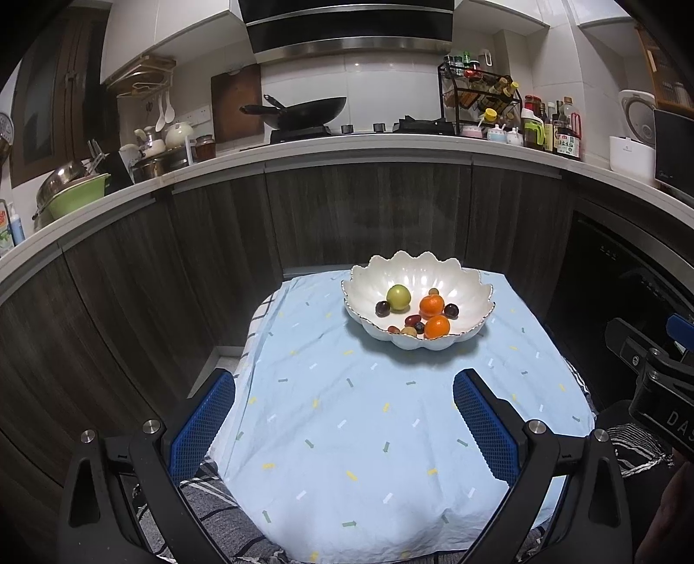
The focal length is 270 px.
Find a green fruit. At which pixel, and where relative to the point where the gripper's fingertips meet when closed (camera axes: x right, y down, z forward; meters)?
[398, 296], offset (0.104, -0.032, 0.365)

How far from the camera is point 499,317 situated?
0.469 meters

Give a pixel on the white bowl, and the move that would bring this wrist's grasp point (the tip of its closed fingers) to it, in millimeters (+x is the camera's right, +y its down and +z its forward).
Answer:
(472,288), offset (264, -49, 370)

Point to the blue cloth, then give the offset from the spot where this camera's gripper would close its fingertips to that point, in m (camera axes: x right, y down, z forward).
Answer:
(347, 434), offset (0.005, 0.142, 0.178)

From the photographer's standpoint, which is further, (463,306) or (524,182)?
(524,182)

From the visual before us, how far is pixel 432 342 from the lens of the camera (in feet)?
1.219

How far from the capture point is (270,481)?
249 mm

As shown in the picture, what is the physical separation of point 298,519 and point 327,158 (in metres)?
0.760

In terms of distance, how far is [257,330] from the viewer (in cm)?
50.0

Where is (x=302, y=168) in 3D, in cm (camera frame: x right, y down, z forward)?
(-11.5, -35.0, 67.4)

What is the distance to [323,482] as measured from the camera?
0.250 metres

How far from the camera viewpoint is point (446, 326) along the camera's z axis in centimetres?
41.5

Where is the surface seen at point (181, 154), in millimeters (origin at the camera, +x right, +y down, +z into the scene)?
(-773, -670, 970)

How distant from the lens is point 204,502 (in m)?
0.183

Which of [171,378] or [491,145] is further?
[171,378]

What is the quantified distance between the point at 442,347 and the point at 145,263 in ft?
2.699

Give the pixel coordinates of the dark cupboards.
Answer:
(369, 216)

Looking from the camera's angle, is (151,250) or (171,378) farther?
(171,378)

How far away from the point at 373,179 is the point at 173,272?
0.724 m

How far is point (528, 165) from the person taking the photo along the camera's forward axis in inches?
23.71

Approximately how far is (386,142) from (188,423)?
2.330 ft
